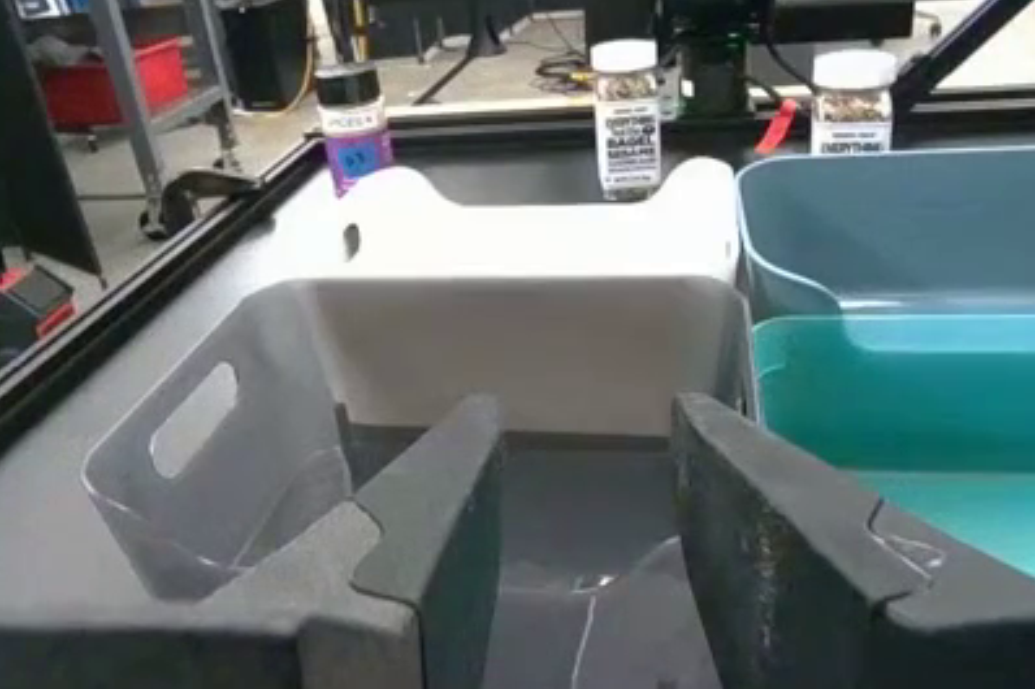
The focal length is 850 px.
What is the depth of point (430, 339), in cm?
35.2
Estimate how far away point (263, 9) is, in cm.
441.2
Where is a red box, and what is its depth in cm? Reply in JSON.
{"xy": [79, 94], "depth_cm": 300.9}
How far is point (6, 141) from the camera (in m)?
2.65
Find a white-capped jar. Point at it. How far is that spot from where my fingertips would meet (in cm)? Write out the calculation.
Where the fingertips would meet: at (590, 427), depth ~ 11.0 cm
White-capped jar: at (854, 74), depth ~ 48.1 cm
Forward = object depth - fingertip depth = 48.1 - 11.0 = 37.1 cm
Right of the fingertips ~ 18.6 cm
Down from the fingertips ~ -13.7 cm
Distance = sqrt(forward**2 + right**2 + down**2) = sqrt(37.1**2 + 18.6**2 + (-13.7)**2) = 43.7 cm
